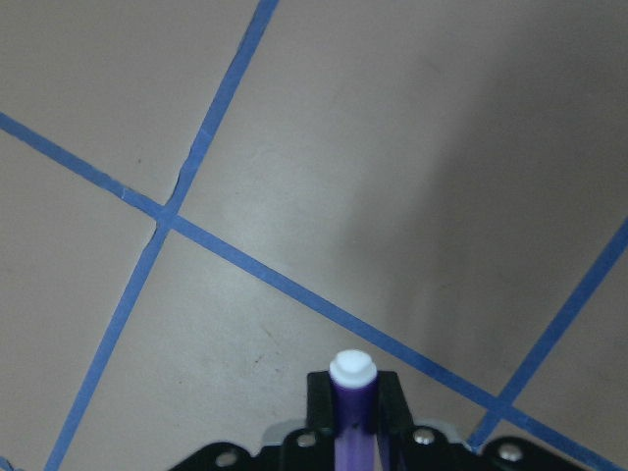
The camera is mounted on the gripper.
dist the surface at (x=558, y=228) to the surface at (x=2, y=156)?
My estimate is 34.9 centimeters.
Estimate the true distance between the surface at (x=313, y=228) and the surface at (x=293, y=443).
The distance is about 17.6 centimeters.
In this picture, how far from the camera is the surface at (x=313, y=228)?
Roughly 27.9 centimeters from the viewpoint.
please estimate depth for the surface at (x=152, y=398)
Its depth is about 31.6 centimeters.
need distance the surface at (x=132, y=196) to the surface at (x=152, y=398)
approx 14.1 centimeters
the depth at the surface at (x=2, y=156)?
Looks like 29.6 centimeters.
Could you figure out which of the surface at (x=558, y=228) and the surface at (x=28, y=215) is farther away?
The surface at (x=28, y=215) is the farther one.
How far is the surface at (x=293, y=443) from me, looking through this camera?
Maybe 11.3 centimeters.
